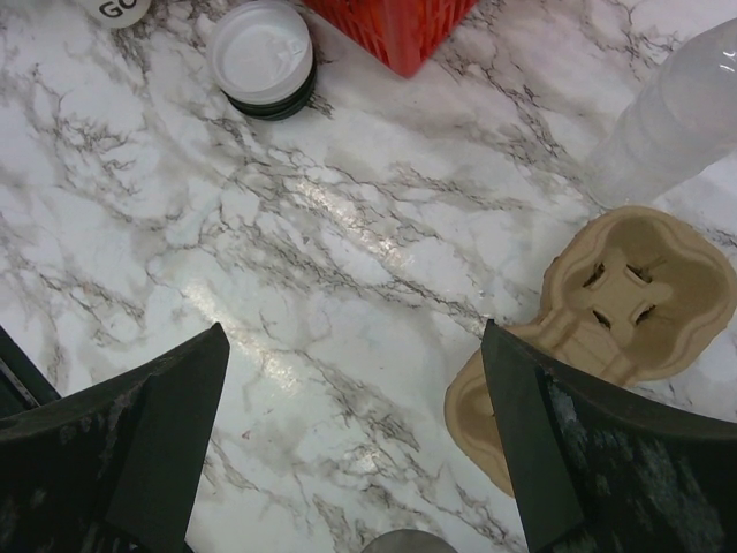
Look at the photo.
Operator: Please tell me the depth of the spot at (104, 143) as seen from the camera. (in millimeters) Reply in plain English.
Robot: In this image, the depth of the spot at (104, 143) is roughly 461 millimeters.
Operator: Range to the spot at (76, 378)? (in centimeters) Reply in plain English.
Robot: The range from the camera to the spot at (76, 378) is 43.7 centimeters.
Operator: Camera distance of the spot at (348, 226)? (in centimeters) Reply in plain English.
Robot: The camera sees the spot at (348, 226) at a depth of 41.1 centimeters.
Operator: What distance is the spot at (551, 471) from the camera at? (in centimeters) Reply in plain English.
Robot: The range from the camera to the spot at (551, 471) is 9.5 centimeters.
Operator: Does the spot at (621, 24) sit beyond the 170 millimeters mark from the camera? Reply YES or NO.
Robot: YES.
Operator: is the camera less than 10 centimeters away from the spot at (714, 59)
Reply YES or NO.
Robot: NO.
